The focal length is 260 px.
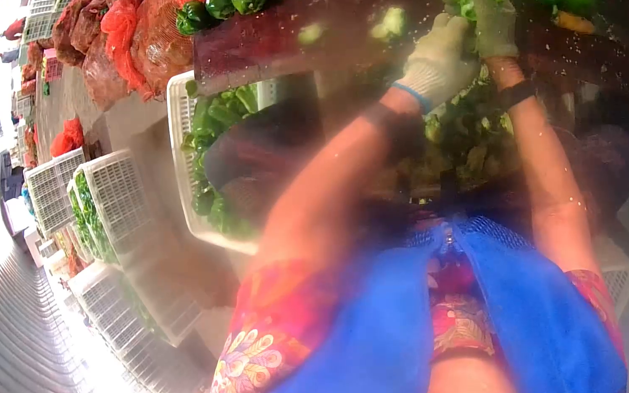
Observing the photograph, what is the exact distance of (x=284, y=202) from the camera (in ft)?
0.929

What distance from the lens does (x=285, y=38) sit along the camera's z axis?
15.08 inches

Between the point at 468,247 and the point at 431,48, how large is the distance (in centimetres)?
23.8

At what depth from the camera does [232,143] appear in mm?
371

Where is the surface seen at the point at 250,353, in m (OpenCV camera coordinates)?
(-0.051, 0.120, 0.168)

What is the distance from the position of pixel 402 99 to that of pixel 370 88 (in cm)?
12.3

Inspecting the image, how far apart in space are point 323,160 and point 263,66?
0.845 ft

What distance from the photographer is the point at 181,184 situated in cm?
73.8

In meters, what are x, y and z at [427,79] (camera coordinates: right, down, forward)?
(0.132, -0.141, 0.264)

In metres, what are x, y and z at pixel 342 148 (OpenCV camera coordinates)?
(0.031, -0.053, 0.279)

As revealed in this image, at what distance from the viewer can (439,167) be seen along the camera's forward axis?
467mm

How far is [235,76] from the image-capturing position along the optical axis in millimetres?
444

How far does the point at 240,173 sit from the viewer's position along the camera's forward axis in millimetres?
372

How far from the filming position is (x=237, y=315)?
206mm

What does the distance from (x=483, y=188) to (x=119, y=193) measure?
1280mm

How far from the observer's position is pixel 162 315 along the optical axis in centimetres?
99.4
